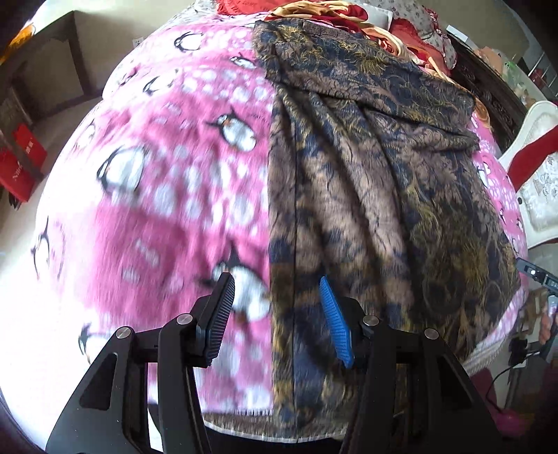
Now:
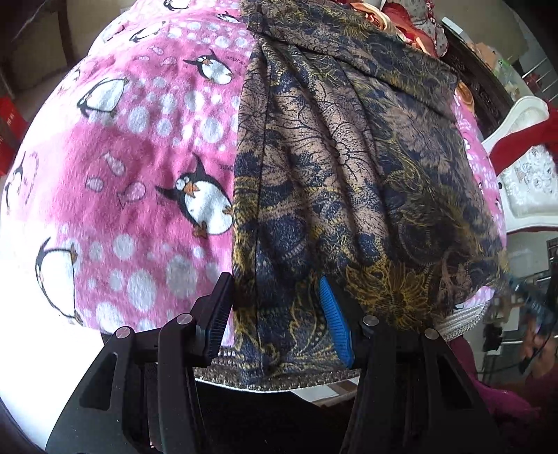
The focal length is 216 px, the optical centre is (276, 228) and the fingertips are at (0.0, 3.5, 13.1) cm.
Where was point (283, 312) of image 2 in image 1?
[317, 384]
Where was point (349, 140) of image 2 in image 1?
[378, 207]
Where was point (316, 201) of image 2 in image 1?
[347, 279]
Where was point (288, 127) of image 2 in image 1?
[318, 201]
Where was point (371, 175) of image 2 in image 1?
[399, 243]
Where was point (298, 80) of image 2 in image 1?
[324, 141]
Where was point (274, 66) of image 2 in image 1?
[298, 125]
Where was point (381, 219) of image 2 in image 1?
[407, 287]
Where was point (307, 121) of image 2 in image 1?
[337, 191]
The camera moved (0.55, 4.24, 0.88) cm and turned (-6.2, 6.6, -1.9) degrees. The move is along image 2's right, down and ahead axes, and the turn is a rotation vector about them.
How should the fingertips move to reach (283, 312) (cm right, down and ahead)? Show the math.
In image 1: (317, 384)
Lens distortion: too large to triangulate
Depth by eye ≈ 12.0 cm
Right of the camera ≈ 0.4 cm
Down from the camera ≈ 4.9 cm
From the fingertips = (right, down, depth) − fingertips = (0.4, 4.9, 12.0) − (0.0, 3.5, 13.1) = (0.4, 1.4, -1.1) cm
Between the fingers? maybe
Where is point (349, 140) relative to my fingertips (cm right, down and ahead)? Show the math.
In image 1: (378, 207)
Lens distortion: too large to triangulate
Depth by eye ≈ 17.2 cm
Right of the camera ≈ 6.5 cm
Down from the camera ≈ -7.8 cm
From the fingertips = (right, down, depth) − fingertips = (6.5, -7.8, 17.2) − (0.0, 3.5, 13.1) = (6.5, -11.3, 4.1) cm
Between the fingers? no
